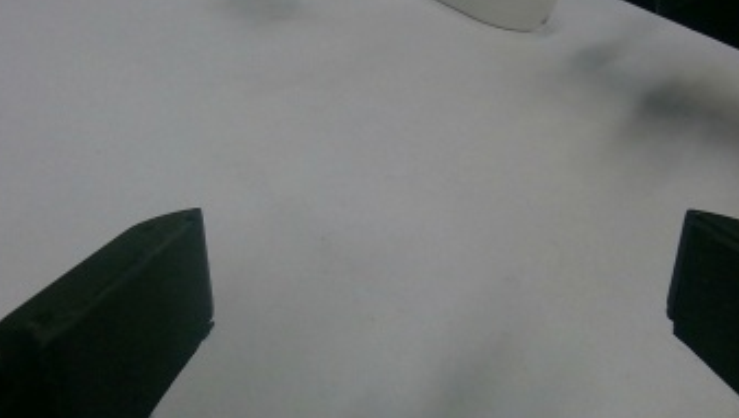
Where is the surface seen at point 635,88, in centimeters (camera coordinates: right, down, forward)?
(20.7, -9.3, 35.4)

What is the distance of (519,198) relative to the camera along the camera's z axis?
0.235m

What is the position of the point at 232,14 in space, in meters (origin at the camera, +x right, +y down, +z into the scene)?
(-0.089, -0.127, 0.310)

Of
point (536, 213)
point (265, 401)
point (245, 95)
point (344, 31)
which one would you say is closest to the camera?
point (265, 401)

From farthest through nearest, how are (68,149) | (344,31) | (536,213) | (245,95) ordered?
(344,31), (245,95), (536,213), (68,149)

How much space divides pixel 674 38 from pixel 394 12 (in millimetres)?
302

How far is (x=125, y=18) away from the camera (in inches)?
11.11

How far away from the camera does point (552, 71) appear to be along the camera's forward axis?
34.5cm

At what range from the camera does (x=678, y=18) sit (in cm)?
51.9

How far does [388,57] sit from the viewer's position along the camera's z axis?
0.310m

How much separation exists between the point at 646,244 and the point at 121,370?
0.773ft

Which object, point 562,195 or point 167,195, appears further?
point 562,195

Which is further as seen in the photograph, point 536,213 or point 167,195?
point 536,213

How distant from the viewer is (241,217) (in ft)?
0.637

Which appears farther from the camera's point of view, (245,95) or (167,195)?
(245,95)

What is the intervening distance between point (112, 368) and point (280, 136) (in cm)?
17.5

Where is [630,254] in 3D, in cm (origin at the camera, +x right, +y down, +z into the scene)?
(12.6, 2.2, 22.1)

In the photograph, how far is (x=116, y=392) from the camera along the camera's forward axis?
0.226ft

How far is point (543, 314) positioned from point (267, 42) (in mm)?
223

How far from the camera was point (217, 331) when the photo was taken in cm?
15.9

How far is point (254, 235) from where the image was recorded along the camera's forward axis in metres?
0.189

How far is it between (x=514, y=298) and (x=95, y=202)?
168 mm

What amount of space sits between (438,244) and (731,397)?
0.127m
